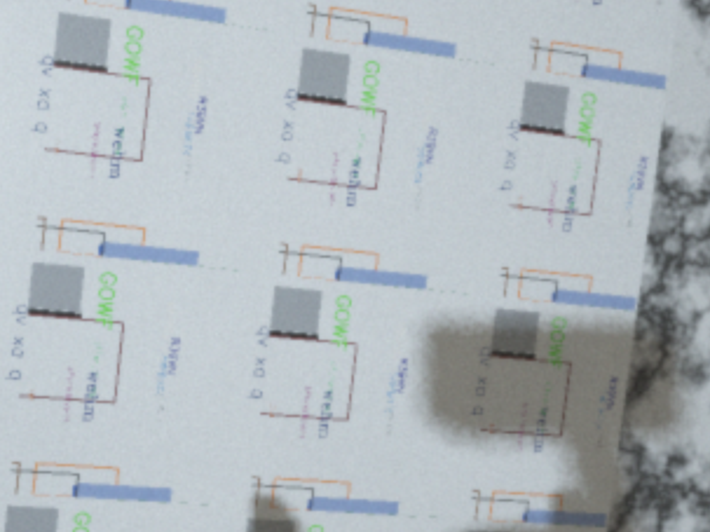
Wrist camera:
please estimate depth for the point at (336, 183)

23.3 centimetres

Camera-to-point at (73, 453) range?

21.9 centimetres

What's the camera's distance to the point at (280, 472)?

23.5 centimetres

How far is the point at (8, 408) from where the picture was taken?

21.3 centimetres

Quick sanity check: the point at (683, 319) more than 12 centimetres out from the camera? Answer yes or no.

yes

